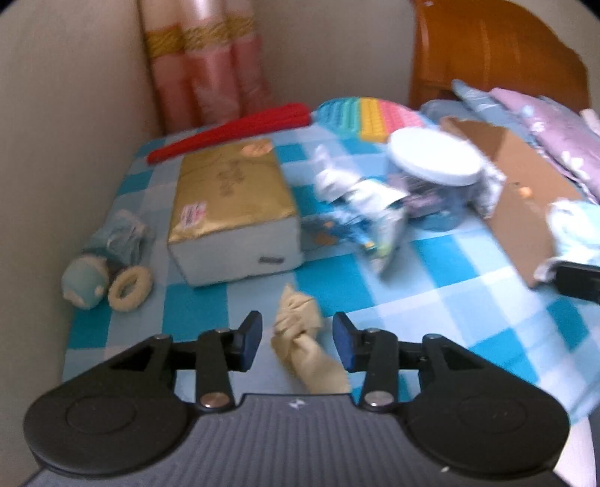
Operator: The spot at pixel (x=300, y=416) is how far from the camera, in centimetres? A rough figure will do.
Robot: 5
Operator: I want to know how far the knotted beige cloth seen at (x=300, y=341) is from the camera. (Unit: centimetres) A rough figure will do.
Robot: 15
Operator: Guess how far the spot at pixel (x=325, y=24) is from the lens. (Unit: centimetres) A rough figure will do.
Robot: 87
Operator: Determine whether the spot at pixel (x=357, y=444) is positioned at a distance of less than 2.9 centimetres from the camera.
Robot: nope
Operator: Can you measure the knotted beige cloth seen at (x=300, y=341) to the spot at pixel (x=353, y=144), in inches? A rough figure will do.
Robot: 13
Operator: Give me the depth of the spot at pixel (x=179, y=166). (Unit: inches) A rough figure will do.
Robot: 15
